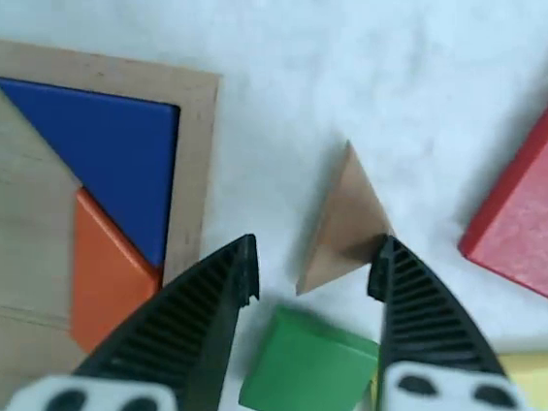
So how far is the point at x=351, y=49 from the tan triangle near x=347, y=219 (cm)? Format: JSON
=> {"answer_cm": 4.4}
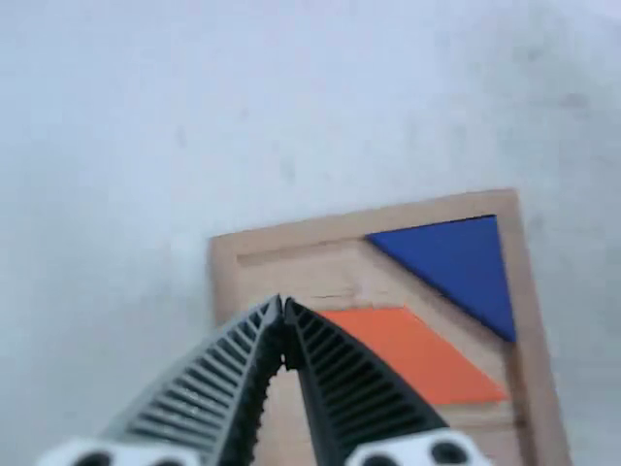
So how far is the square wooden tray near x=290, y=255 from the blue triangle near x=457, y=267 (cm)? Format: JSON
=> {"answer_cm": 6.4}
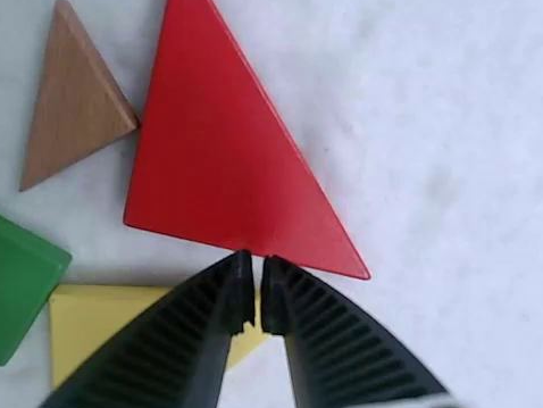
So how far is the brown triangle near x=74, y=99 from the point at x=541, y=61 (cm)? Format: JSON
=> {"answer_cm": 11.4}
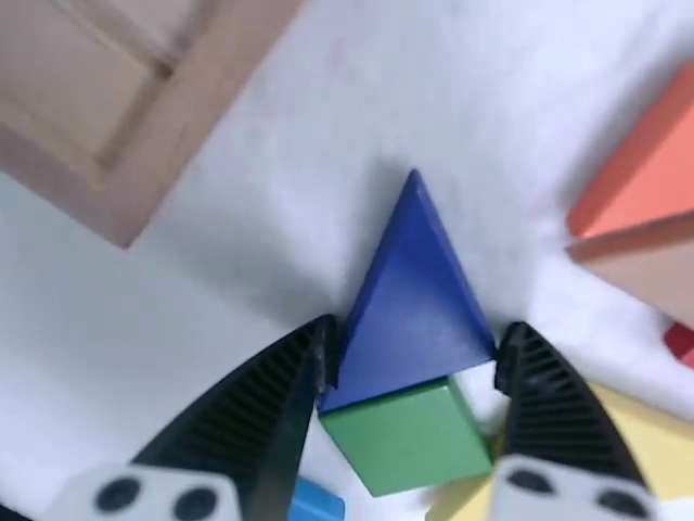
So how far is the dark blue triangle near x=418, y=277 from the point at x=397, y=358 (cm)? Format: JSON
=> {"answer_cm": 2.3}
